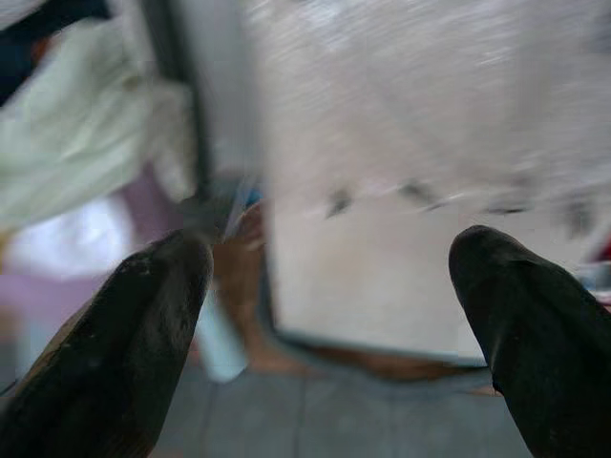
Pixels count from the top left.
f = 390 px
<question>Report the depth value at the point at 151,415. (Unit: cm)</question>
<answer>about 6.9 centimeters</answer>
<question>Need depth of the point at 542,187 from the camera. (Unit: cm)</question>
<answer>about 42.7 centimeters</answer>
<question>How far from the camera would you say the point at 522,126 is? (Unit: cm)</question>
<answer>about 37.7 centimeters</answer>
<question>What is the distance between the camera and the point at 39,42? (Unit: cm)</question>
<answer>about 34.3 centimeters</answer>
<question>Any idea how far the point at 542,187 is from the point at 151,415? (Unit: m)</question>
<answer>about 0.465 meters</answer>
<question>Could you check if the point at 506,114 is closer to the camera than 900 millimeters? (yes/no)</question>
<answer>yes</answer>
